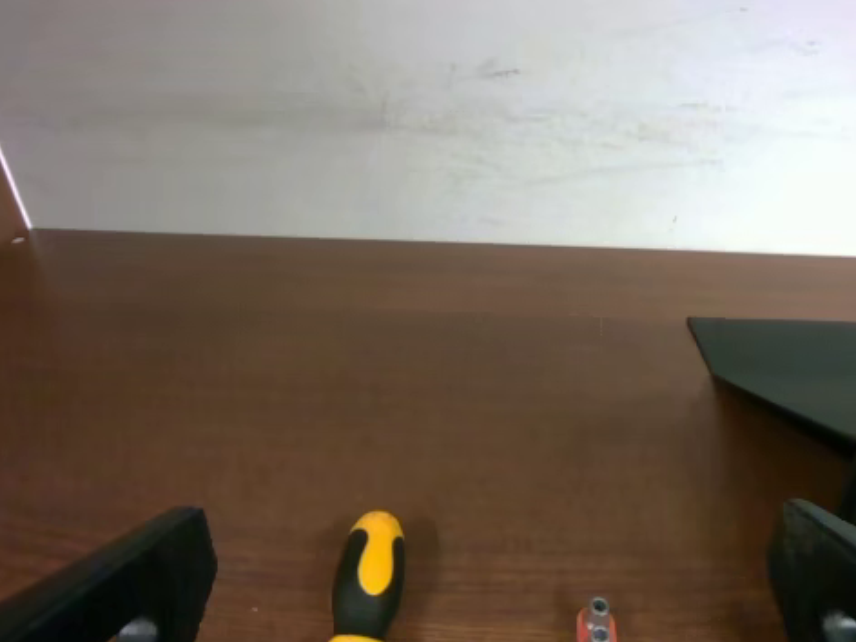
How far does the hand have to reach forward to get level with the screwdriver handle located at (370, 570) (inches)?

4.2 in

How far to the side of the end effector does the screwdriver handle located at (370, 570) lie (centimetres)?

5.2 cm left

